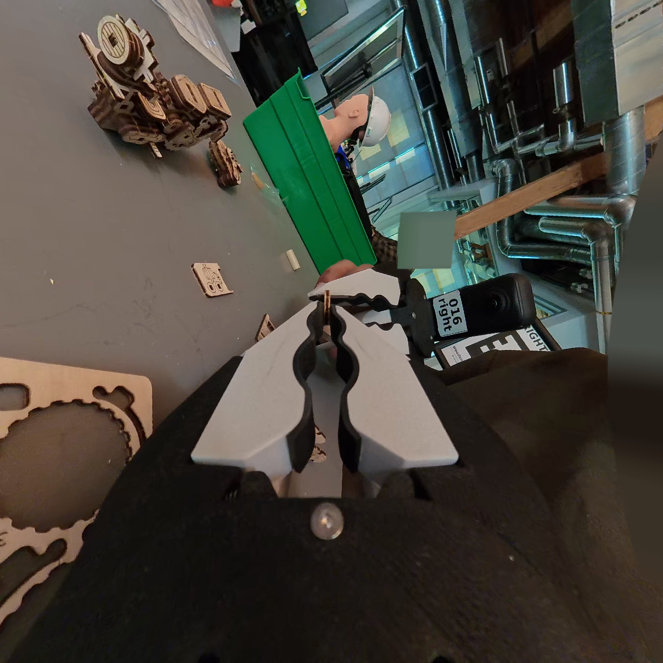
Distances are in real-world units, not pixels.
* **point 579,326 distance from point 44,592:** 3.649 m.
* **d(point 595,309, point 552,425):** 3.324 m.
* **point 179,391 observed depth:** 0.127 m.
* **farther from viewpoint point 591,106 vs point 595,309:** Point 595,309.
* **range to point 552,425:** 0.270 m.
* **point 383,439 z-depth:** 0.068 m.
